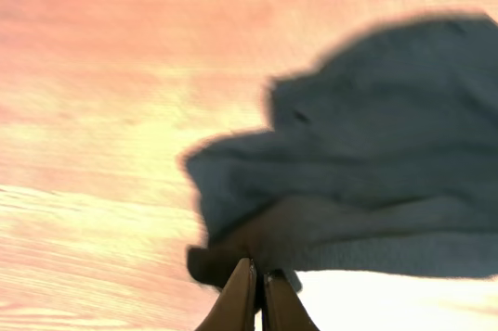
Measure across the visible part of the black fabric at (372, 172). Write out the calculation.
Physical span ≈ 33.3 cm
Endpoints: (367, 37), (376, 270)
Span in pixels = sqrt((376 - 367)^2 + (270 - 37)^2) = 233 px
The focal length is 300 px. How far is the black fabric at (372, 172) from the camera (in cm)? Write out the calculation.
Depth = focal length * physical span / span in pixels = 300 * 33.3 / 233 = 42.9 cm
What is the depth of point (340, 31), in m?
0.451
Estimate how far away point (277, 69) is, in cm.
45.0
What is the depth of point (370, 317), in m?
0.390
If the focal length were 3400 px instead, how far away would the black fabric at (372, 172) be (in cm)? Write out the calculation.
Depth = focal length * physical span / span in pixels = 3400 * 33.3 / 233 = 485.9 cm
